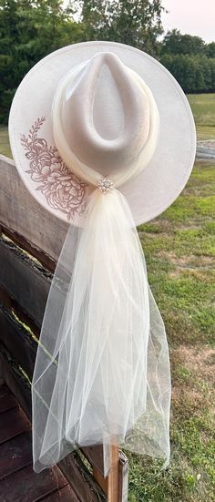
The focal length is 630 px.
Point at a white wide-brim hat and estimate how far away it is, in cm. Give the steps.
Position in the image: (47, 155)
Opposite edges: (9, 118), (195, 151)
Span in pixels = √((195 - 9)² + (151 - 118)²) = 189 px
True span ≈ 37.0 cm
Depth = focal length × true span / span in pixels = 630 × 37.0 / 189 = 123.3 cm
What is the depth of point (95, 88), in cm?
110.2
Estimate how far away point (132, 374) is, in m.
1.239
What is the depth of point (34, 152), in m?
1.207
